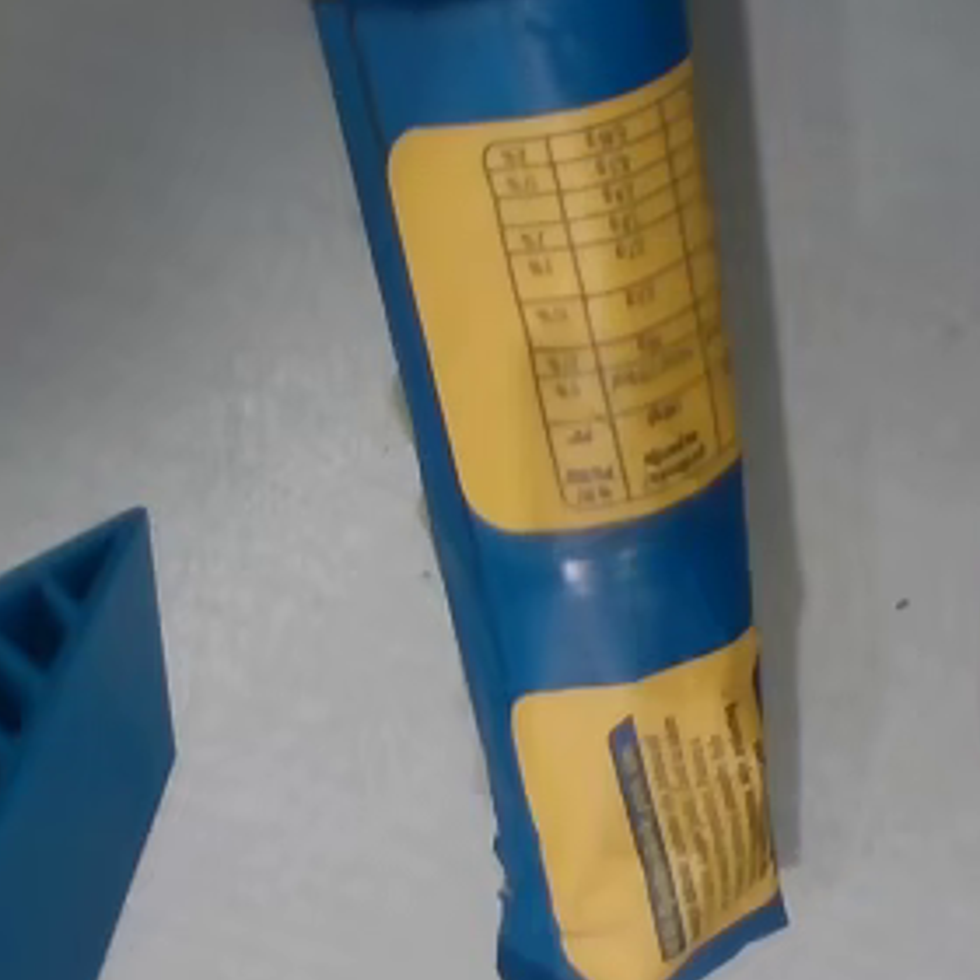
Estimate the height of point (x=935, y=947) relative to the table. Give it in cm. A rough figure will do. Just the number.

0

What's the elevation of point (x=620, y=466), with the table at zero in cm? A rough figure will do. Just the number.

3

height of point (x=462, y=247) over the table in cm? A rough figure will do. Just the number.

3

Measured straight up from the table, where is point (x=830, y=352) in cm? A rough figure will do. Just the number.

0

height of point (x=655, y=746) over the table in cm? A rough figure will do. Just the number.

3

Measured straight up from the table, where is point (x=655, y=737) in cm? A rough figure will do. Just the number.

3

